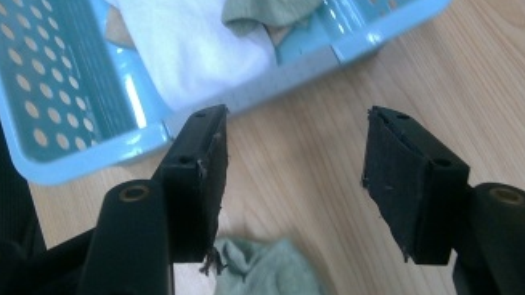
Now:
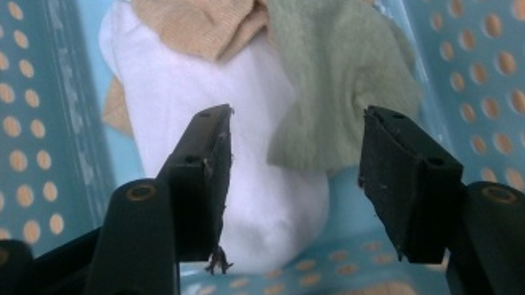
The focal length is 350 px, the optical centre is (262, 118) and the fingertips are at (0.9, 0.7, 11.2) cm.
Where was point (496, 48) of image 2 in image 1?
out of view
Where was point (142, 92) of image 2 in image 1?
[131, 4]
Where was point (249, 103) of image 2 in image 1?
[208, 0]
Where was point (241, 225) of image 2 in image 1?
[214, 80]
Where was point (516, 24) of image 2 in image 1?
out of view
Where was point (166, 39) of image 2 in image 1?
out of view
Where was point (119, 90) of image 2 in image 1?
[116, 13]
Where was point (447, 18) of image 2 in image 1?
out of view
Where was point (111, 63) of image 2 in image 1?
out of view
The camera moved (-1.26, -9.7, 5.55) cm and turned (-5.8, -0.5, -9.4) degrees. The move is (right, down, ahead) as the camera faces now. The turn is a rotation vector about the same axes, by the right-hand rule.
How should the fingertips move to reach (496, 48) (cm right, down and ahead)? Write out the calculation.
Match in image 1: out of view, so can't triangulate
Estimated depth: about 13.1 cm
Right of the camera = (x - centre x) * depth / focal length = (496 - 262) * 13.1 / 350 = 8.8 cm
Down from the camera = (y - centre y) * depth / focal length = (48 - 118) * 13.1 / 350 = -2.6 cm
From the fingertips = (right, down, depth) - fingertips = (8.8, -2.6, 13.1) - (0.9, 0.7, 11.2) = (7.9, -3.3, 1.9) cm
If I closed now, would that point be between the fingertips? no
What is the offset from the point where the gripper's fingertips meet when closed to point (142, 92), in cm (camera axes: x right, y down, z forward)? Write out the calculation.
Match in image 1: (131, 4)
Lens distortion: small
Without the rotation = (131, 4) rotated by (5.8, 0.5, 9.4) degrees = (153, -57)
Parallax in y = -57 - 92 = -149 px
Pixels from centre = -57 - 118 = -175 px
Depth = (focal length * move down - pixels from centre * move ahead) / parallax = (350 * (-9.7) - (-175) * 5.55) / (-149) = (-3395 - (-971.25)) / (-149) = -2423.75 / (-149) = 16.3 cm
Right of the camera = (x - centre x) * depth / focal length = (142 - 262) * 16.3 / 350 = -5.6 cm
Down from the camera = (y - centre y) * depth / focal length = (92 - 118) * 16.3 / 350 = -1.2 cm
From the fingertips = (right, down, depth) - fingertips = (-5.6, -1.2, 16.3) - (0.9, 0.7, 11.2) = (-6.5, -1.9, 5.1) cm
If I closed now, would that point be between the fingertips? no
